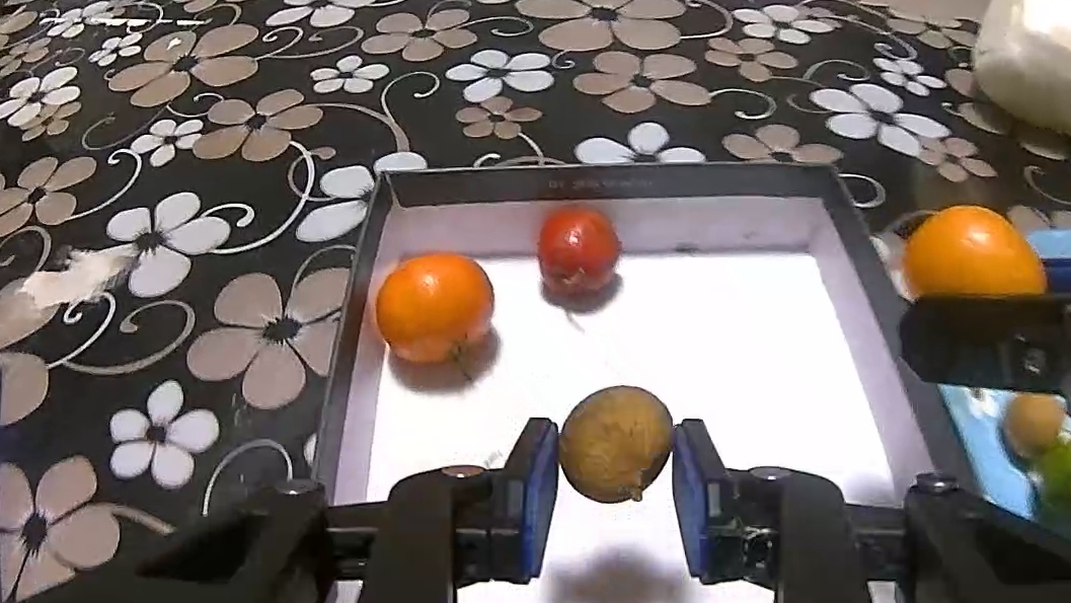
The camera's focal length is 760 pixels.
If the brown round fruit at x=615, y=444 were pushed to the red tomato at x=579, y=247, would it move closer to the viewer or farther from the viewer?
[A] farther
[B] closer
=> [A]
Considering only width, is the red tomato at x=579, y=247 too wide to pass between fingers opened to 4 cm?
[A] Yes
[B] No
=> [B]
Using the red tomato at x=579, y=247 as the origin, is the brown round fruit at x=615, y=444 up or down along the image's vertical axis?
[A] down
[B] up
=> [A]
